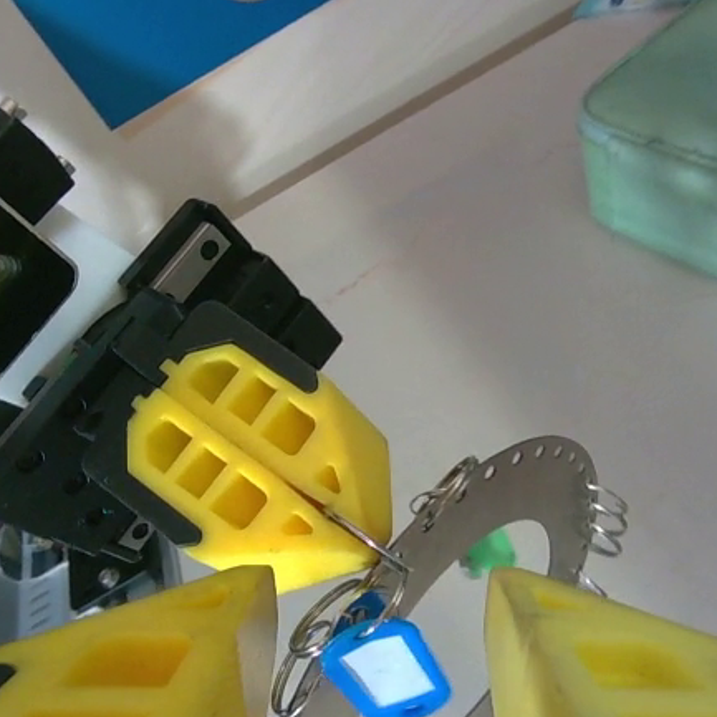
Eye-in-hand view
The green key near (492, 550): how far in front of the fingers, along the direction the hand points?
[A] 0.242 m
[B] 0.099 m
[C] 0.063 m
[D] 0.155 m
C
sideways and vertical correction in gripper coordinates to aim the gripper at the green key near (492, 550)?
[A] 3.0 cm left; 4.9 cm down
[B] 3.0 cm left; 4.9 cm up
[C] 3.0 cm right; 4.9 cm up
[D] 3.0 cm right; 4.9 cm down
D
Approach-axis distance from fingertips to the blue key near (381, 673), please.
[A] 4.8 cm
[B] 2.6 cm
B
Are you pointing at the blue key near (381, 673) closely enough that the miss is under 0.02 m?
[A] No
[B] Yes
A
